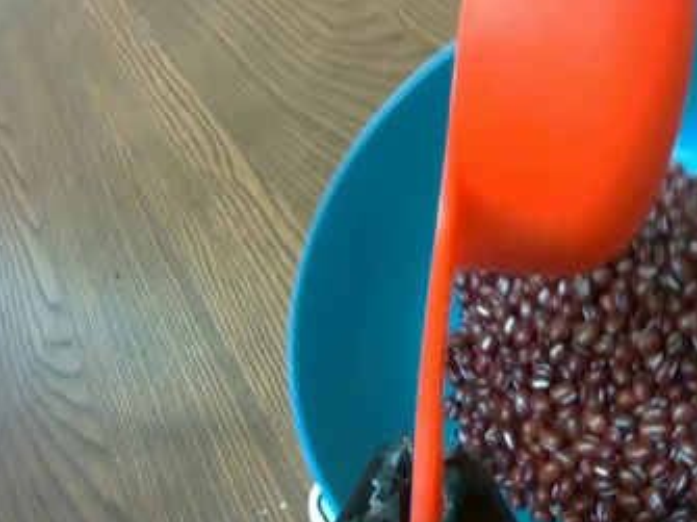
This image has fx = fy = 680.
- Depth estimate for the surface at column 121, row 77, please. (Unit: centimeters)
- Approx. 57.7 cm.
- How far does the surface at column 155, row 475 lie from the point of view of this shot, in centimeters?
- Approx. 36.3 cm.
- For my depth test, please say which of the surface at column 90, row 204 and the surface at column 346, row 200 is the farther object.
- The surface at column 90, row 204.
- Next: the surface at column 579, row 435 or the surface at column 84, row 323, which is closer to the camera?
- The surface at column 579, row 435.
- Report the point-to-point distance between the surface at column 121, row 77 and the surface at column 346, row 200. (Unit: centimeters)
- Approx. 42.9 cm.
- Tell me the distance between the camera and the surface at column 57, row 88. (Unit: centimeters)
- Approx. 64.8 cm.
